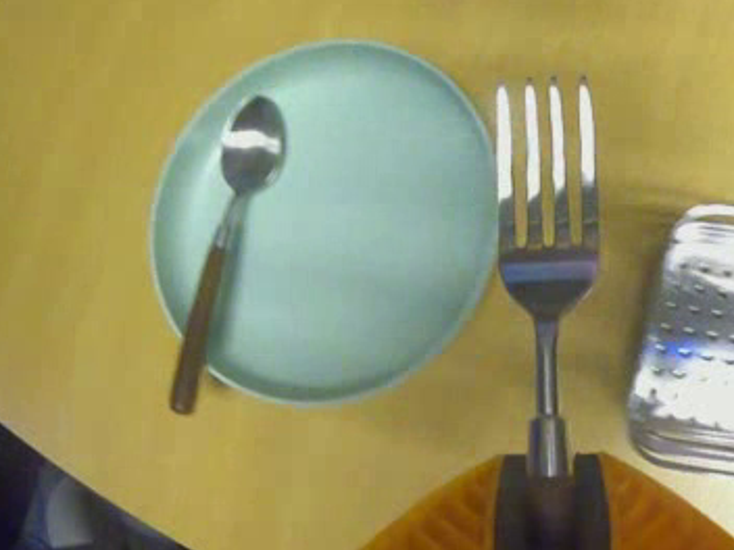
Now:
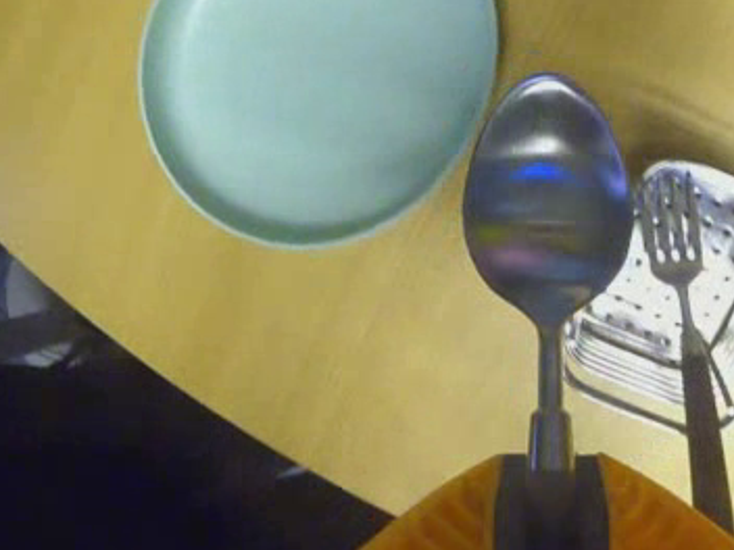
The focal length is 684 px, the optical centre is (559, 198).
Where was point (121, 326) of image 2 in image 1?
[167, 516]
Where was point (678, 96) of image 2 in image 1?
[685, 188]
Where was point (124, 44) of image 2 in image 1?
[134, 230]
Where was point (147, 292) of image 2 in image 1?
[188, 476]
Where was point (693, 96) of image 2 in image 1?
[699, 184]
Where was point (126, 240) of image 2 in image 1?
[159, 425]
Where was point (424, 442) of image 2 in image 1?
out of view
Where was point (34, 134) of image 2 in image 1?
[53, 327]
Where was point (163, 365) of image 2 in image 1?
out of view
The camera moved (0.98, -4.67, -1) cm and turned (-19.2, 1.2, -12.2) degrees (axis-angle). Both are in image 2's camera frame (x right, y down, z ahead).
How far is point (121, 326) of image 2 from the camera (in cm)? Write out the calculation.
Same point in image 1: (167, 516)
Lens distortion: too large to triangulate
Depth ≈ 37.3 cm
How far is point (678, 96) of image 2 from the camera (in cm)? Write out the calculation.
Same point in image 1: (685, 188)
Lens distortion: too large to triangulate
Depth ≈ 32.6 cm
